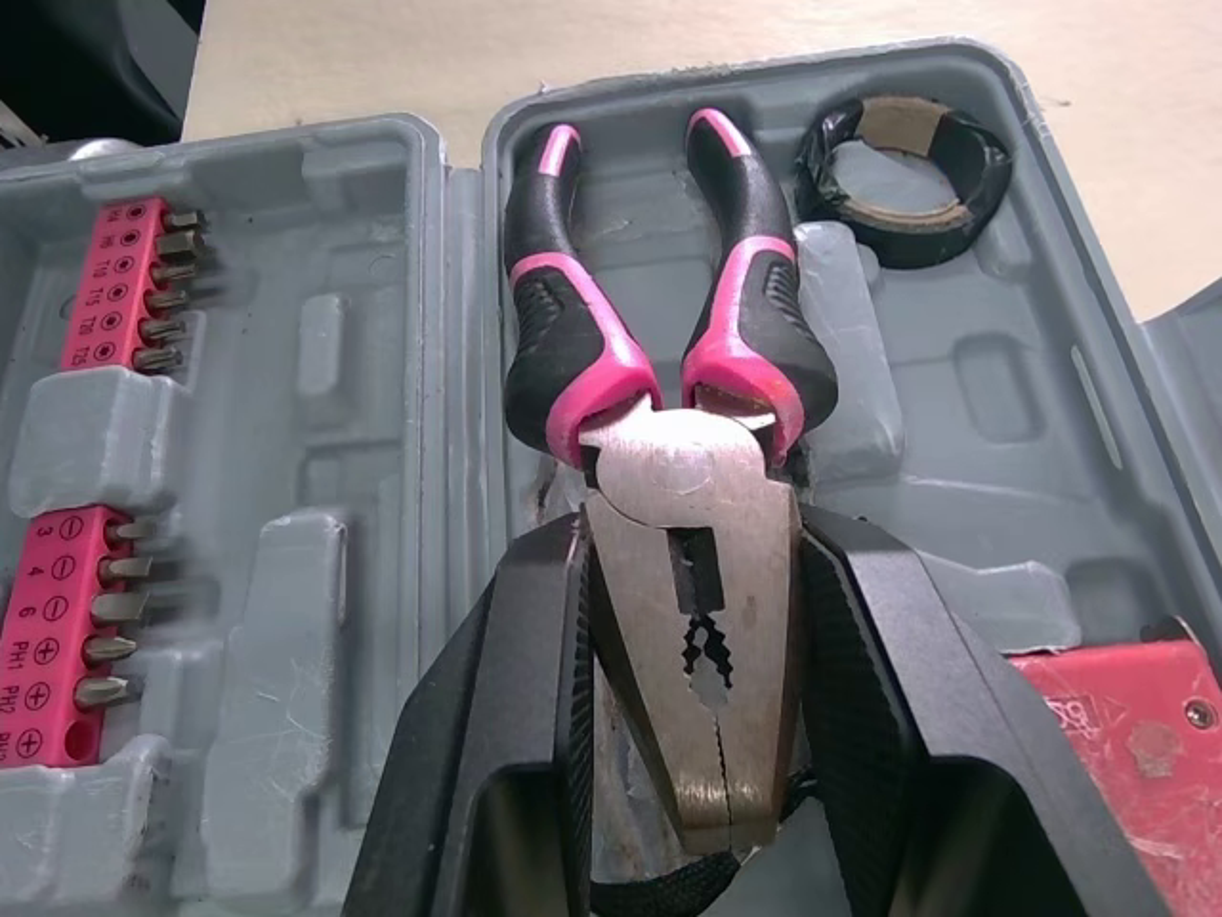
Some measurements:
Input: Say how far the black tape roll at x=913, y=125 is from the pliers at x=694, y=526. (in centimetres)
Output: About 13.6 cm.
Input: Could you tell me whether the black tape roll at x=913, y=125 would fit into a gap 1.9 cm wide? Return a boolean.
Output: False
